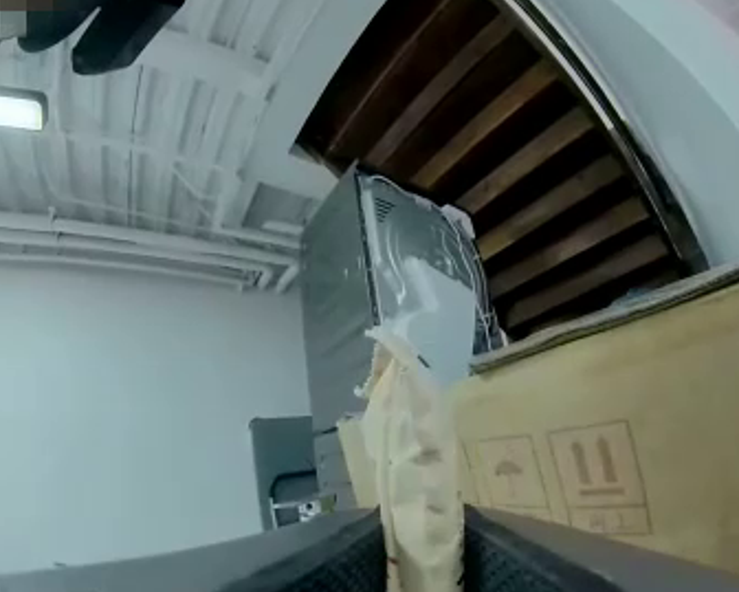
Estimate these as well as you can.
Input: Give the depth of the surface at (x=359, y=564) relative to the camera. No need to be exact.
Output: 7 cm
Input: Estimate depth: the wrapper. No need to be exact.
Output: 7 cm
